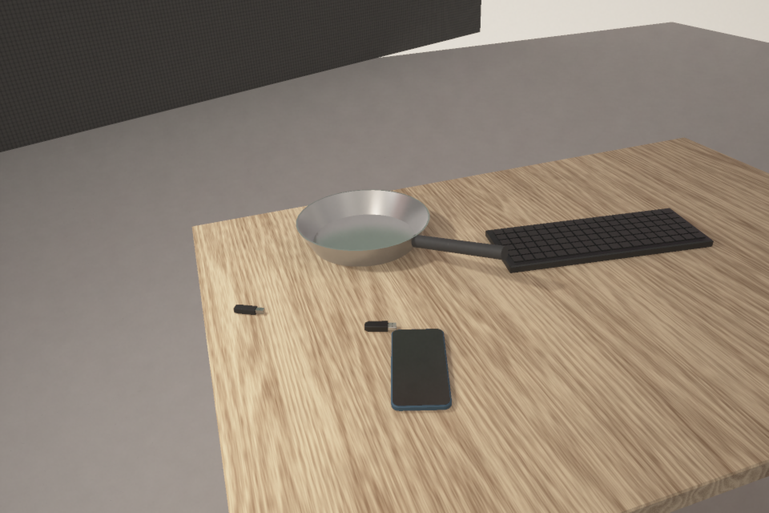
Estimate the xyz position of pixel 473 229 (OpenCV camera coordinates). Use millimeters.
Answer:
(164, -50, 1122)

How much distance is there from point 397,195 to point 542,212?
0.924 ft

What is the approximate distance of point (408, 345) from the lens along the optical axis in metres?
0.829

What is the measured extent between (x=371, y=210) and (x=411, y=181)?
173.2 centimetres

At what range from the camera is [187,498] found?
54.90 inches

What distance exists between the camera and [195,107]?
13.516 ft

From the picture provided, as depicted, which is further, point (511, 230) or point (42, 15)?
point (42, 15)

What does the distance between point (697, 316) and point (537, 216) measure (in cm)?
36.4

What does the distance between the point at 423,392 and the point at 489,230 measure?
42.5cm

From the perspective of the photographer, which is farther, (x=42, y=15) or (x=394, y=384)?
(x=42, y=15)

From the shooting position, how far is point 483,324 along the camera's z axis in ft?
2.870

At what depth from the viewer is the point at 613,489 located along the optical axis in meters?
0.626

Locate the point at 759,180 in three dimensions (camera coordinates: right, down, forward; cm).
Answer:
(77.4, -15.6, 124.9)

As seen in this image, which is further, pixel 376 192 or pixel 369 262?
pixel 376 192

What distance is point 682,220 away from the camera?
1.080m

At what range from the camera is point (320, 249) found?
101.6cm

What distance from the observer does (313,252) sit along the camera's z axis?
1075 millimetres
